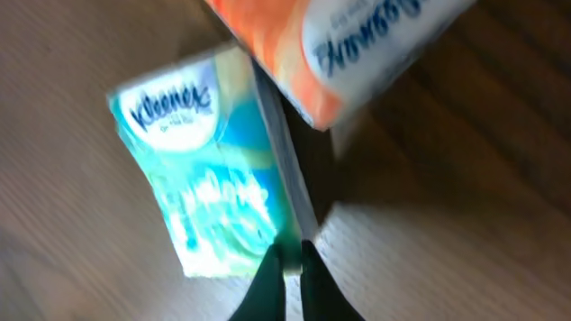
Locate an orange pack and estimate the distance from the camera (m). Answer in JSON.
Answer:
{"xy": [340, 43], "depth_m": 0.068}

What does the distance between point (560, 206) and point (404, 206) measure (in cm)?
4.4

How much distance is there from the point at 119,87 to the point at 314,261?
11.8cm

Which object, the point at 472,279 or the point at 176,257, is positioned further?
the point at 176,257

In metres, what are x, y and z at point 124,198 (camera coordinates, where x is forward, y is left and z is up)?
(0.152, 0.084, -0.020)

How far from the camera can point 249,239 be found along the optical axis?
9.8 cm

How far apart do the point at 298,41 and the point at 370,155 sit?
50 millimetres

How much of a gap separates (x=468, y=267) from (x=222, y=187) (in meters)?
0.090

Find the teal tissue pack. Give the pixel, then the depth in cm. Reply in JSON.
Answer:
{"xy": [201, 169], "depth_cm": 9.6}

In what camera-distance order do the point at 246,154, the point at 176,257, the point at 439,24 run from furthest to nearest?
the point at 176,257 > the point at 246,154 > the point at 439,24

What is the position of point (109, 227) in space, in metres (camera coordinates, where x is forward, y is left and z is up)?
(0.163, 0.099, -0.038)

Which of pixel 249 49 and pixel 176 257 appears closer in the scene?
pixel 249 49

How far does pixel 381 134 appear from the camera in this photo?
0.100m

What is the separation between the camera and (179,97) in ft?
0.293

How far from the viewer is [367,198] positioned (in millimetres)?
108

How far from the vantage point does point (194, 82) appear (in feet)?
0.286

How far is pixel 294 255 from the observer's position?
0.080 metres

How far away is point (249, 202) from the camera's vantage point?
0.094 m

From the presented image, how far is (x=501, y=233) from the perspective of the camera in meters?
0.096
